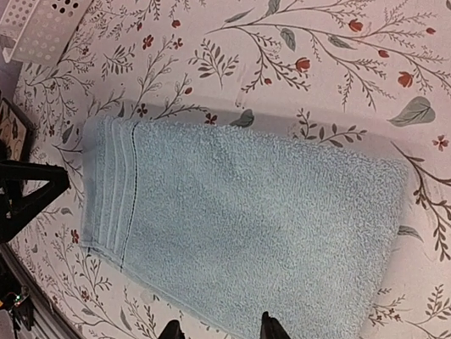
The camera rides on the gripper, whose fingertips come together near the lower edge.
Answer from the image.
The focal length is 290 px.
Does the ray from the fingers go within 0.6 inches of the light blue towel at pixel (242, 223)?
no
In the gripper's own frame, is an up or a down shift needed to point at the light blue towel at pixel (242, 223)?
down
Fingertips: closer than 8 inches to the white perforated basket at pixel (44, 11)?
no
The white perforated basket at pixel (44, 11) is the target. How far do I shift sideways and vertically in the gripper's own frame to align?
left: 9.6 inches, then up: 6.9 inches
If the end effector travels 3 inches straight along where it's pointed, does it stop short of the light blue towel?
yes
